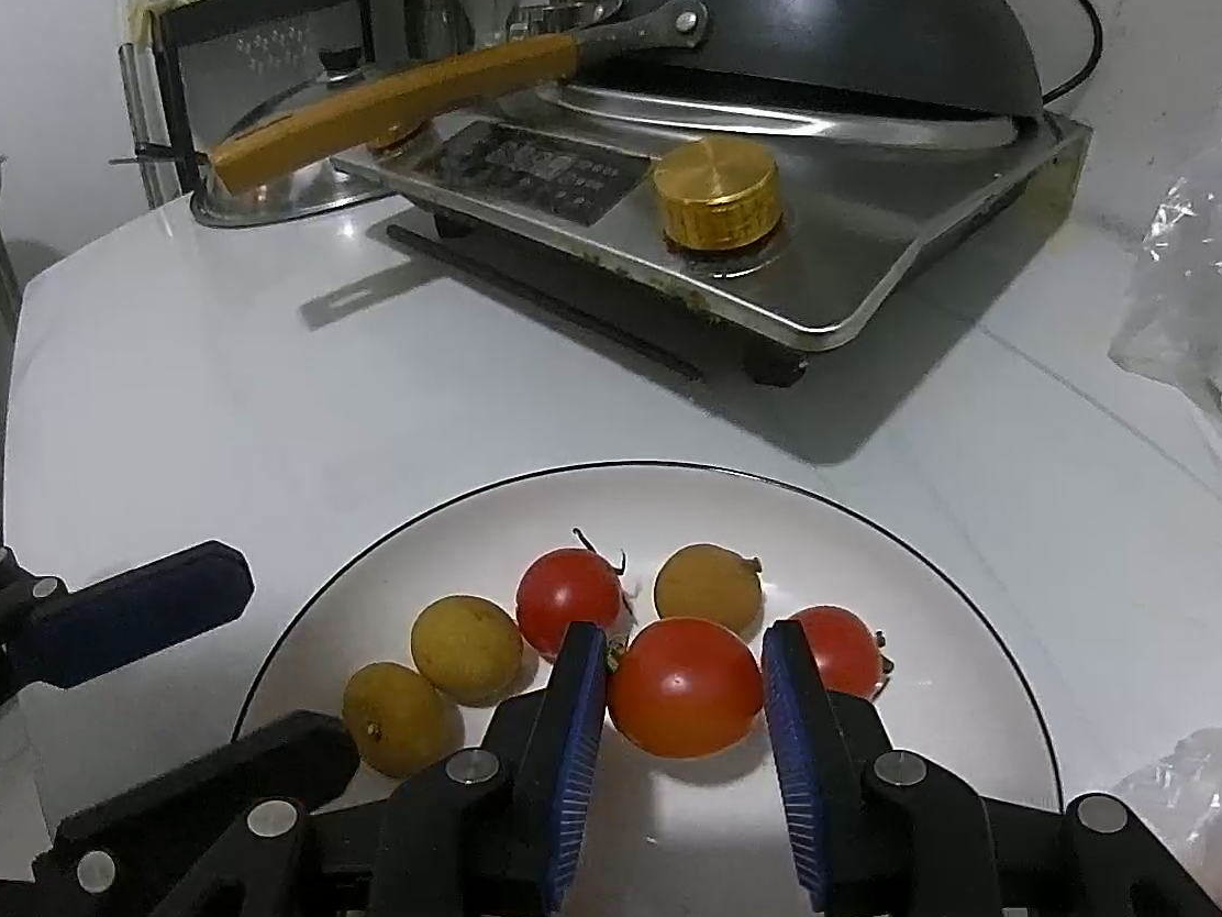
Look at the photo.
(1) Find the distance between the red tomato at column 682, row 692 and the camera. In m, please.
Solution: Maybe 0.111 m.
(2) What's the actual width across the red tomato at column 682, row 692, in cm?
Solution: 2.6 cm
